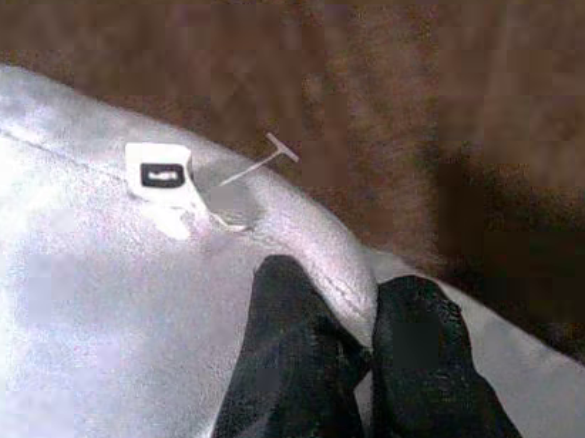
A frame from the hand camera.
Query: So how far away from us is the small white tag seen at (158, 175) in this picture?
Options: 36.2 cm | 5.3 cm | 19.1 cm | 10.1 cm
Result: 10.1 cm
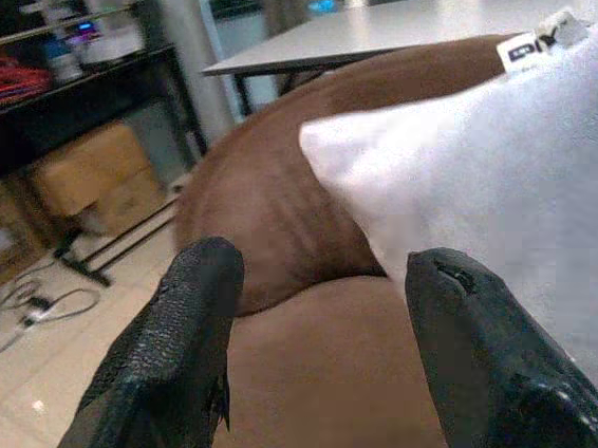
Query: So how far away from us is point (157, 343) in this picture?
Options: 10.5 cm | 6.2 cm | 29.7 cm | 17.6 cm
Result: 6.2 cm
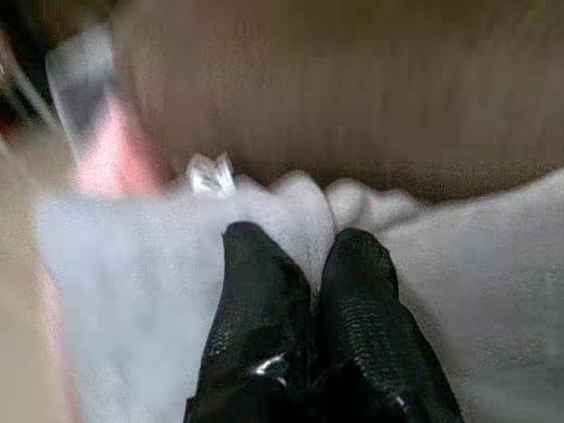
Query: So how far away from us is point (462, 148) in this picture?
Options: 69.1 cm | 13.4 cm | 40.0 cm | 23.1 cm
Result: 13.4 cm
